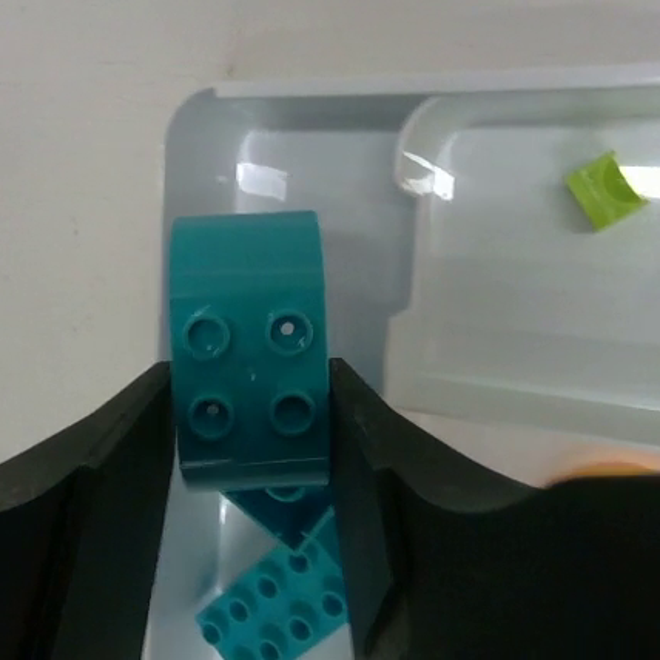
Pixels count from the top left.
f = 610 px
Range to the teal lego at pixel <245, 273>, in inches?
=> 4.9 in.
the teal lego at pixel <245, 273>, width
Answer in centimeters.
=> 3.1 cm.
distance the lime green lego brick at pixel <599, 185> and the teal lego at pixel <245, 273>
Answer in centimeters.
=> 9.1 cm.
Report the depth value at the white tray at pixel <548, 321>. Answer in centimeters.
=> 16.8 cm.
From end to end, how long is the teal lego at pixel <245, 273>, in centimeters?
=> 5.8 cm.
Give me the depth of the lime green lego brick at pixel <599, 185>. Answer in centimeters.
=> 14.7 cm.
